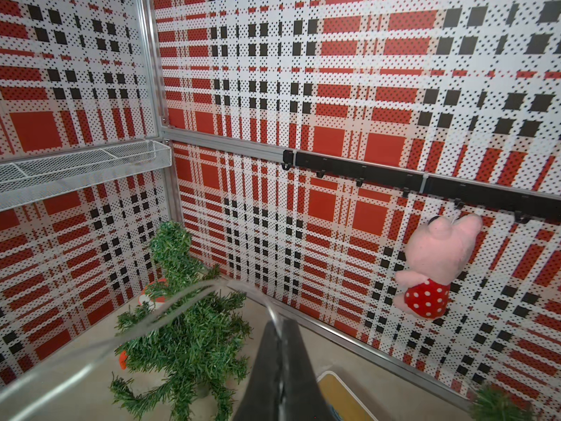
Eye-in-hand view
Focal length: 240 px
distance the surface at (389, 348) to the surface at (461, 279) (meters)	0.279
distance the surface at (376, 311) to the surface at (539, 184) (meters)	0.414
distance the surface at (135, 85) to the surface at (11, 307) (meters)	0.579
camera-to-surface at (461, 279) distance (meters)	0.493
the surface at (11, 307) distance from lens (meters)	0.531
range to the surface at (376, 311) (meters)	0.631
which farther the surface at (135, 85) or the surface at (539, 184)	surface at (135, 85)
